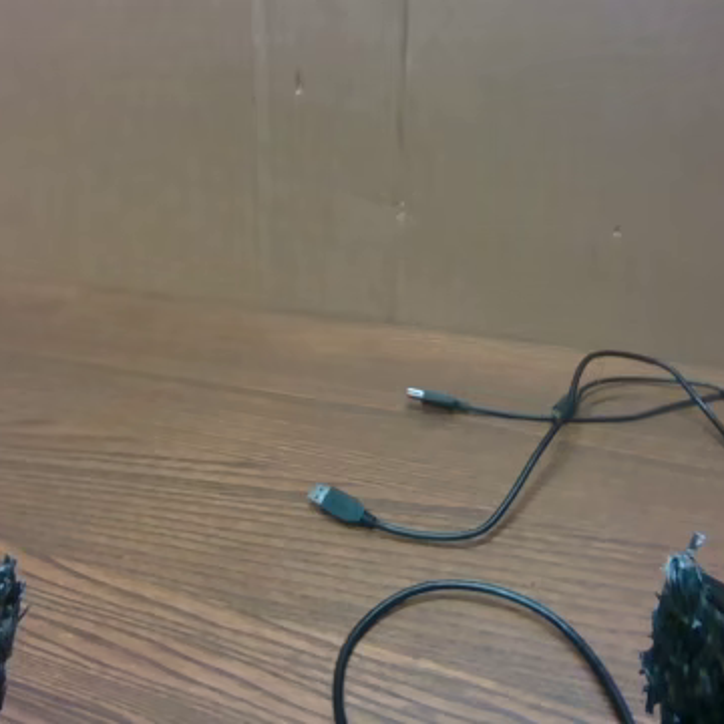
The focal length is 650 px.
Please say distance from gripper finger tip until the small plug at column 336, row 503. 316mm
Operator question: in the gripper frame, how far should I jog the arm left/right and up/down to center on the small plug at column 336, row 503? left by 5mm, down by 179mm
